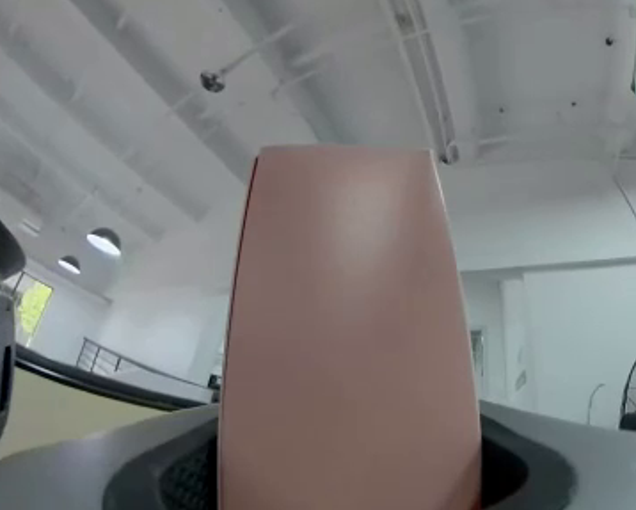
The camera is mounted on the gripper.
**I want to know how far the spot at 301,111 is from the camera. (in feet) Leave out the unit.**
8.0

**Tell me the distance from the viewpoint to the spot at 210,157. (in feet) Leave out the unit.**
11.0

**Does the spot at 237,107 or the spot at 240,171 sit farther from the camera?**
spot at 240,171

**Which of the spot at 180,212 and the spot at 299,130 is at the greater distance from the camera?**
spot at 180,212

**Please tell me the depth of the spot at 496,336 as seen from the camera. (in feet) Leave out the unit.**
9.6

**Estimate the real-world distance between the spot at 240,171 and the spot at 301,111. (in feet) Leave out the unit.**
4.7

**How much distance lies between the spot at 299,130 and the spot at 180,212, point to point, in feet? Leave out the unit.**
9.1

